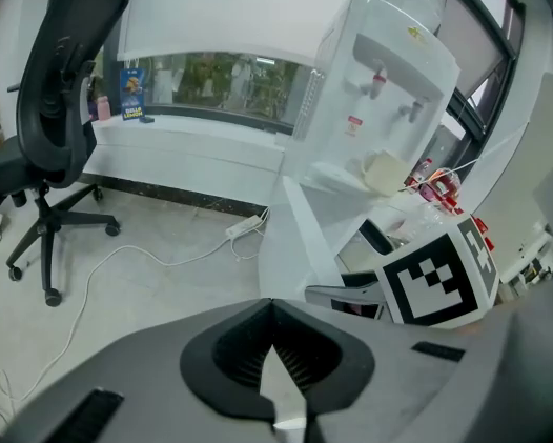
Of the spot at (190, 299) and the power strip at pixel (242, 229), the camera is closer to the spot at (190, 299).
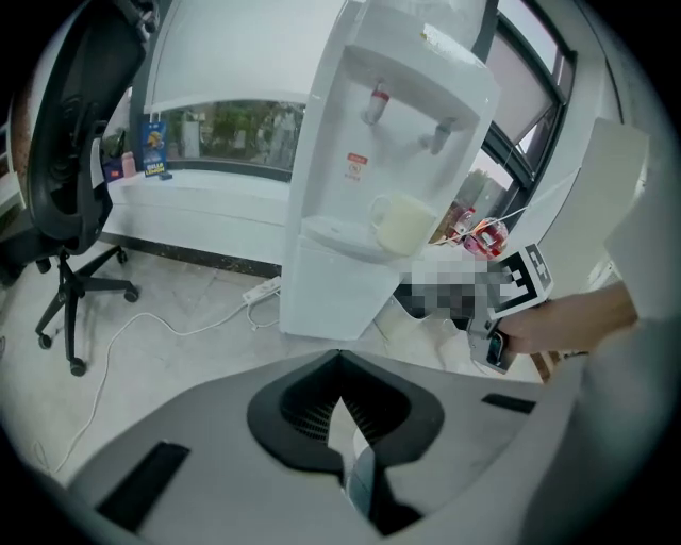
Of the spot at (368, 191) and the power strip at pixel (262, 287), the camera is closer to the spot at (368, 191).
